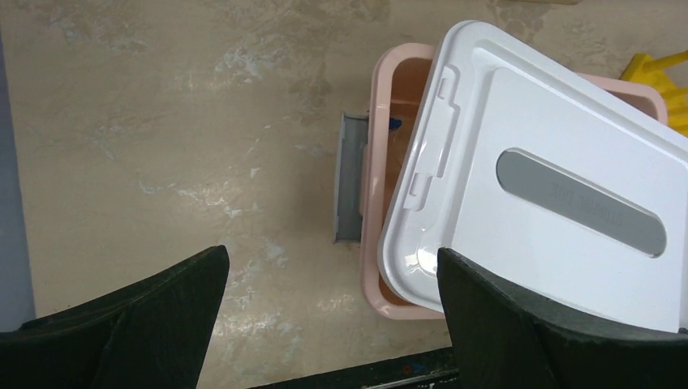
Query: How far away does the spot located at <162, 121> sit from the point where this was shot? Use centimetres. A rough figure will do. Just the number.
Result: 36
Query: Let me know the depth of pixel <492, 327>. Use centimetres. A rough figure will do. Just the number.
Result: 9
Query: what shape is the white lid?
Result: a rectangle with rounded corners
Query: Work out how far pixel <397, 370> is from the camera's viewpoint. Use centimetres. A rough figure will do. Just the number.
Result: 43
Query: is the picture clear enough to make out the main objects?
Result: yes, the main objects are easy to make out, though the image is a bit soft.
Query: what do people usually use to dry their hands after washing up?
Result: a towel
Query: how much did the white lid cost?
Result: can't tell from a photo
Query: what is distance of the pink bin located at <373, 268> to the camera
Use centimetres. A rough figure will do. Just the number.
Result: 26
